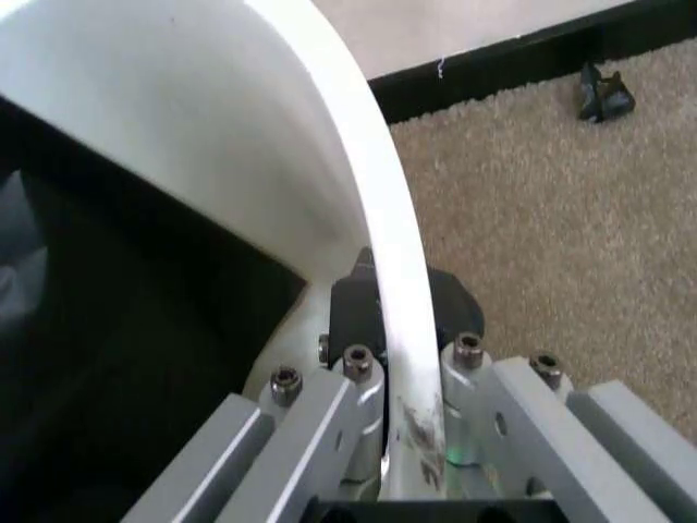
greater camera distance (the point at 550,52, the point at 17,71)	the point at 550,52
depth at the point at 365,371	9 cm
camera range to the point at 467,29	35 cm
